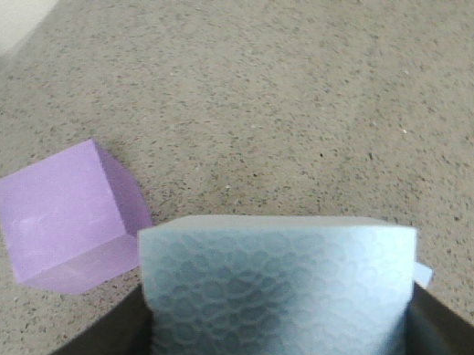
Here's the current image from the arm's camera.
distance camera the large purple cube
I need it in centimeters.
Around 23.2 centimeters

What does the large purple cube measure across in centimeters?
Around 8.0 centimeters

